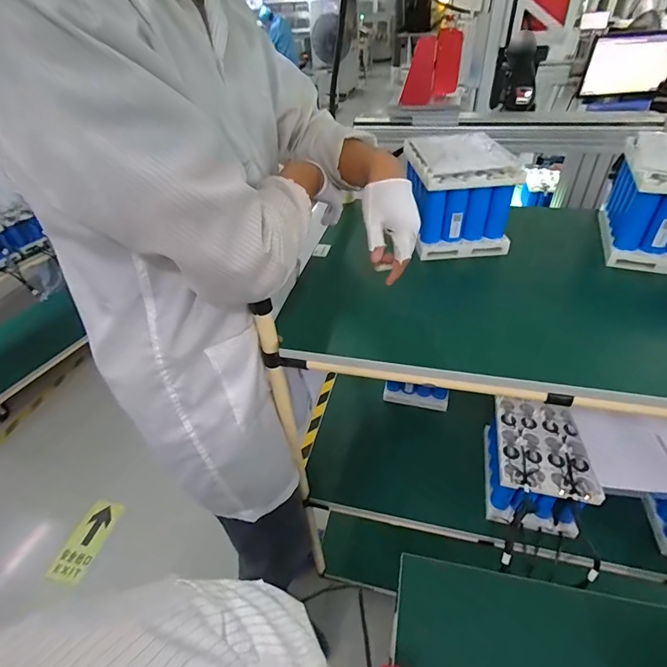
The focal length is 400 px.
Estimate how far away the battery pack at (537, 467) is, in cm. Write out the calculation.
Edges: (544, 403), (544, 533)
Physical size ≈ 28.7 cm
Apparent size = 533 - 403 = 130 px
Distance from the camera = focal length × physical size / apparent size = 400 × 28.7 / 130 = 88.3 cm
